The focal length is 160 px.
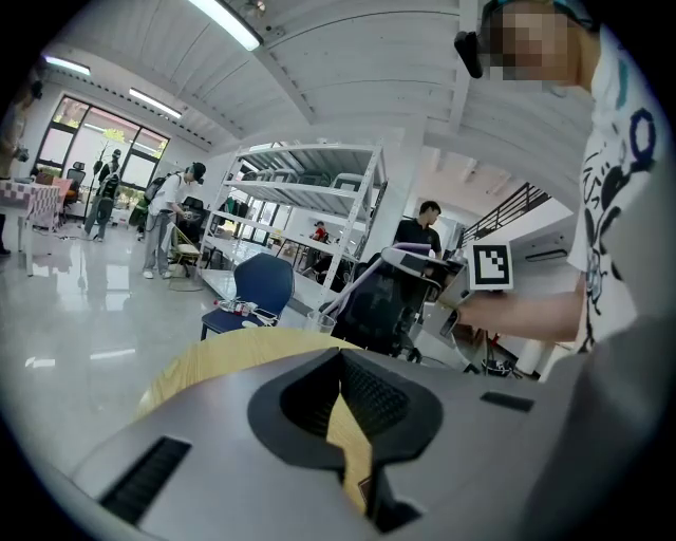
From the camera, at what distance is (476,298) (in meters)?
0.174

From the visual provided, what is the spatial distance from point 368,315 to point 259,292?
2.921ft

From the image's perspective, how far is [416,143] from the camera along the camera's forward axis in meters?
1.358

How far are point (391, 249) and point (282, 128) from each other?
327.7cm

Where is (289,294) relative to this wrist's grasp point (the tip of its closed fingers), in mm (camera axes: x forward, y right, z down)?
(973, -345, 119)

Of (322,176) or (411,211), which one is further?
(411,211)

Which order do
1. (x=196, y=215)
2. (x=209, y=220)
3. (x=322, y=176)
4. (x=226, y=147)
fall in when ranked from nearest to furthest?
1. (x=322, y=176)
2. (x=209, y=220)
3. (x=196, y=215)
4. (x=226, y=147)

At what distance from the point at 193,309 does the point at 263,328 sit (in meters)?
1.732

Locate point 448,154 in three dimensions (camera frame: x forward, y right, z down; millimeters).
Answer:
(4738, 4341, -4541)

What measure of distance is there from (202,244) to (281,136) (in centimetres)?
219.7

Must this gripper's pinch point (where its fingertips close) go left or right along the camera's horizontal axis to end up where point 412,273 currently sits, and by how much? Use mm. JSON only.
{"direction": "right", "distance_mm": 101}

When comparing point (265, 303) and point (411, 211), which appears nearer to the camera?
point (265, 303)

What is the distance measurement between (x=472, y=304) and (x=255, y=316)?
1.123m

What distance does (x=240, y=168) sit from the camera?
4.571 meters

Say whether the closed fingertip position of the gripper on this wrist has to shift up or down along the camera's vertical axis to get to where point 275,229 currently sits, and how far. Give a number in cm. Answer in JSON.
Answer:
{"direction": "up", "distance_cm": 41.0}

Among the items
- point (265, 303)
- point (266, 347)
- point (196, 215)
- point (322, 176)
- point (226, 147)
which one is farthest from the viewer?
point (226, 147)

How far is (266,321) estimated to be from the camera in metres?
0.957

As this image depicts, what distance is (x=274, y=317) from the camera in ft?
3.246

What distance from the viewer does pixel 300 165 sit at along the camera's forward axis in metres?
1.690

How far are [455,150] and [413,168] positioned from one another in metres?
0.761

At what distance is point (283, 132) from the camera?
2.171 m

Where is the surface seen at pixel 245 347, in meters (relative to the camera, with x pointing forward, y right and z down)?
(0.327, -0.220, 0.184)

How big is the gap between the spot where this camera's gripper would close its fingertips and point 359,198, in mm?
1105

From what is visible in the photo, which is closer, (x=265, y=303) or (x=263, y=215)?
(x=265, y=303)

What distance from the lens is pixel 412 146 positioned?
1.372 metres

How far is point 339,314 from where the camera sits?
4.468ft

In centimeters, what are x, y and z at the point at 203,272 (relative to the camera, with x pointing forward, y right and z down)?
(189.7, -193.7, 3.4)
